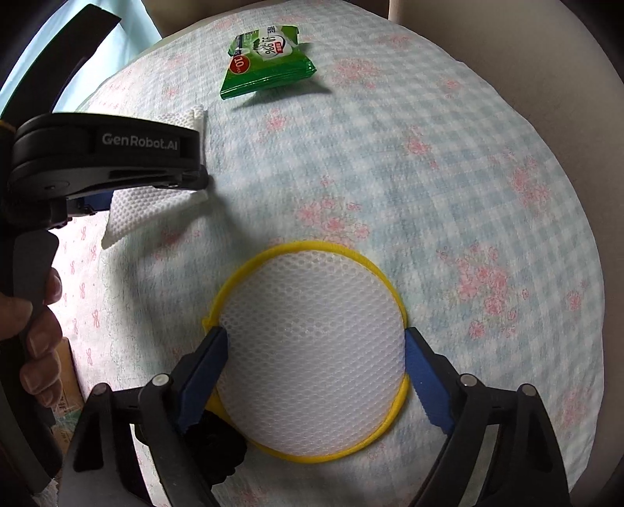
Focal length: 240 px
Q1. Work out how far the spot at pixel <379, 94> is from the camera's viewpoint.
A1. About 0.150 m

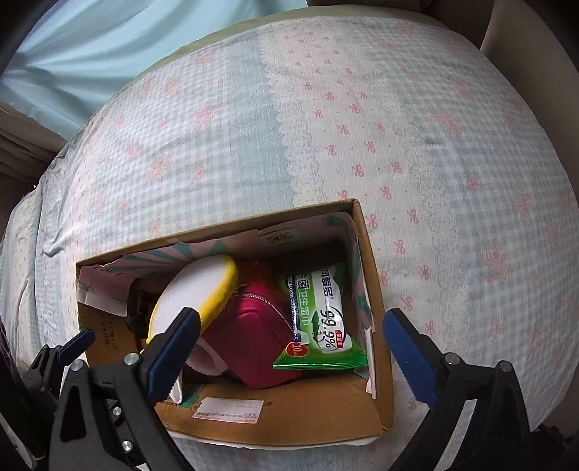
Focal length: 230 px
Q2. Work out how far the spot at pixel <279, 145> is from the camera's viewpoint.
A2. About 0.266 m

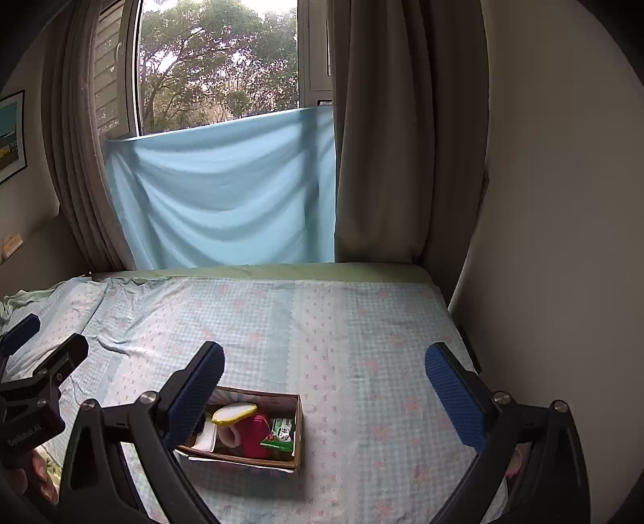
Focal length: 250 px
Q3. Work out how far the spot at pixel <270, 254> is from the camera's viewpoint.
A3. About 1.273 m

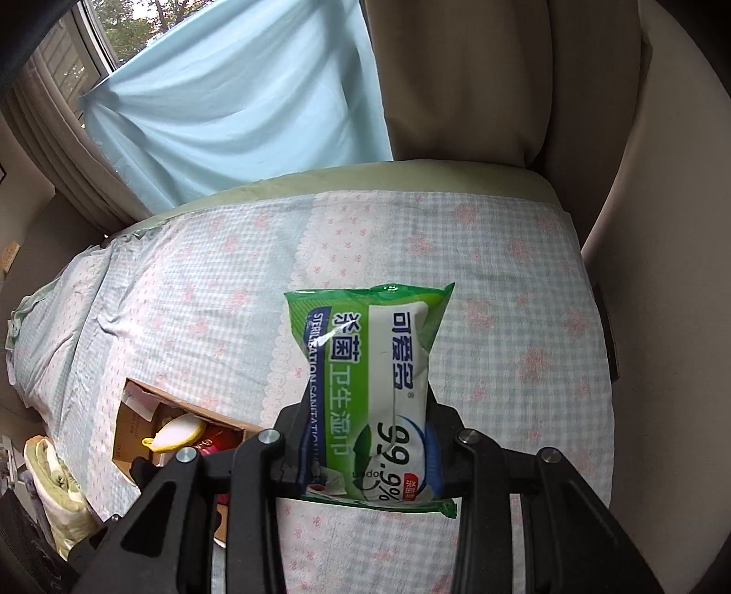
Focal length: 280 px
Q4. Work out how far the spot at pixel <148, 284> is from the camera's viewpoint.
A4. About 0.630 m

